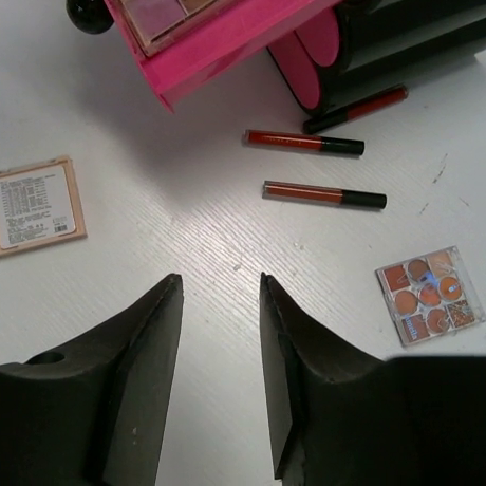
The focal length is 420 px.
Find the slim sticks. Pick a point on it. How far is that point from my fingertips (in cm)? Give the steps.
Where the fingertips would meet: pixel (220, 284), depth ≈ 14.9 cm
Slim sticks: pixel (303, 142), depth ≈ 35.7 cm
Ahead = object depth - fingertip depth = 35.7 - 14.9 = 20.8 cm
Right of the fingertips ≈ 6.3 cm
Down from the fingertips ≈ -10.0 cm
Total distance = sqrt(ahead^2 + right^2 + down^2) = sqrt(20.8^2 + 6.3^2 + (-10.0)^2) = 23.9 cm
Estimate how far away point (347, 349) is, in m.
0.084
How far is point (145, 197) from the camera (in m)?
0.345
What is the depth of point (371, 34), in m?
0.269
